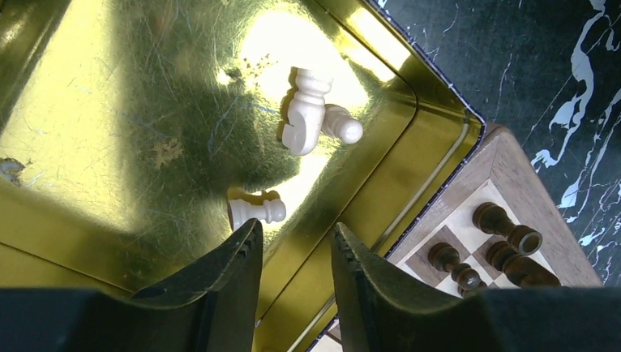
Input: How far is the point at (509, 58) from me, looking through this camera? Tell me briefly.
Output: The point at (509, 58) appears at a camera distance of 192 mm.
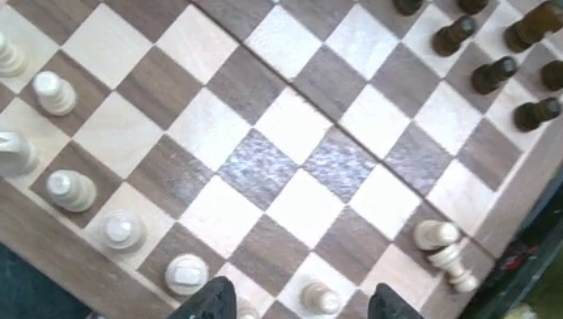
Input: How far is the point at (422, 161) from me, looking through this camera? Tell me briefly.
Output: The point at (422, 161) appears at a camera distance of 298 mm.
